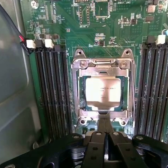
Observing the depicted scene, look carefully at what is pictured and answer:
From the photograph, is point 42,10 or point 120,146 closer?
point 120,146

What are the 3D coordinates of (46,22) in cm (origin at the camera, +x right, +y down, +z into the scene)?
(-4.2, -6.9, 15.8)

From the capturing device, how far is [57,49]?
146 millimetres

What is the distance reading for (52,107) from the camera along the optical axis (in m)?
0.191

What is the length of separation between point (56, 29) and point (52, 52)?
0.086 feet

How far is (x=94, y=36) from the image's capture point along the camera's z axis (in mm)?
155

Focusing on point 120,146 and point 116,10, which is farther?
point 116,10

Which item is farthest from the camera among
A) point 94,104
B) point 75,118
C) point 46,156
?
point 75,118

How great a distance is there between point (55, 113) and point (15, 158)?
11.4 cm

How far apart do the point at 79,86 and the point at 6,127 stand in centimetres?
8.8

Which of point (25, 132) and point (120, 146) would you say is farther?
point (25, 132)

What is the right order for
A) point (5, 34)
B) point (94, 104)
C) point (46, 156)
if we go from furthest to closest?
point (94, 104)
point (5, 34)
point (46, 156)

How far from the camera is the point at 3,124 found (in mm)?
137

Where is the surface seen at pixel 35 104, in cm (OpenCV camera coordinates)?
(-6.7, 2.9, 19.7)

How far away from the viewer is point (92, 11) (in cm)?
14.7

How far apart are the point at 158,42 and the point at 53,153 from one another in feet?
0.433

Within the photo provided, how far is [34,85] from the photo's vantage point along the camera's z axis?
0.609 ft

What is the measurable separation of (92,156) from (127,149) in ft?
0.077

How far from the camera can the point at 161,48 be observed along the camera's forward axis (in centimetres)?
13.6

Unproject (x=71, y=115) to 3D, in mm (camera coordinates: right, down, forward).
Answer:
(-17, 43, 193)

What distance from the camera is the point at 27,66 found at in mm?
173

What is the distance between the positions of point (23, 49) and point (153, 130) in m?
0.195

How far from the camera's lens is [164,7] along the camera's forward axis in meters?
0.135
